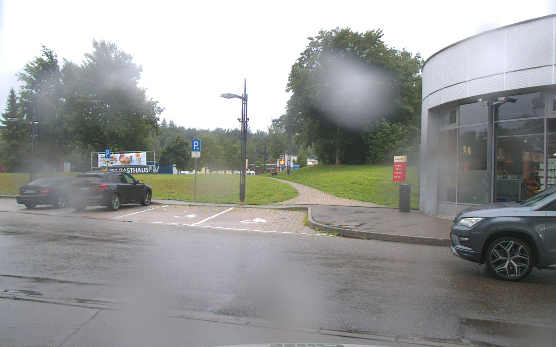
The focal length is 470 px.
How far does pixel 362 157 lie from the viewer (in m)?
49.3

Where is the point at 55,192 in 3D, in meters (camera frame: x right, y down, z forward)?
(-10.42, 0.96, 21.47)

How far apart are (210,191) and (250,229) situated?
1469cm

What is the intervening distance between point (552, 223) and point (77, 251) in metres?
8.26

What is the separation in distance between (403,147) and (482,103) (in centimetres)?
2710

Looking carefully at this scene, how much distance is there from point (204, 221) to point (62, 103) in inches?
1862

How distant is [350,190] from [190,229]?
14.9m

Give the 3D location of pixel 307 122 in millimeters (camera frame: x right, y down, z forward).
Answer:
(2751, -5063, 51283)

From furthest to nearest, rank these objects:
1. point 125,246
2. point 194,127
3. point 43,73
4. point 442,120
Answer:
point 43,73, point 194,127, point 442,120, point 125,246

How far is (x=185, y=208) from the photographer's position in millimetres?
20688

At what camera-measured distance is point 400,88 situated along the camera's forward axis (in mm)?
48661

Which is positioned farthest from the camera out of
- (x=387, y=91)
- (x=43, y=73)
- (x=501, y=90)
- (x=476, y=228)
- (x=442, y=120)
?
(x=43, y=73)

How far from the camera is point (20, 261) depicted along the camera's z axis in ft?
26.8

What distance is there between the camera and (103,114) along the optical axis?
56.6 m

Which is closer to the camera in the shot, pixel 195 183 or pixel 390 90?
pixel 195 183

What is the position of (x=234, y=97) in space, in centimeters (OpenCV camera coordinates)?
(-226, -331, 2209)

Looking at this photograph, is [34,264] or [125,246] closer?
[34,264]

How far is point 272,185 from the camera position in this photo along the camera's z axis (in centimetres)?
2754

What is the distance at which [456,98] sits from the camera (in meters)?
15.0

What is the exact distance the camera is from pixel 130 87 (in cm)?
5092

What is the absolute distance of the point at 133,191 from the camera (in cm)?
2122

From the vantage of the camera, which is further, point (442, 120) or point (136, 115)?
point (136, 115)

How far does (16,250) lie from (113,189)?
428 inches
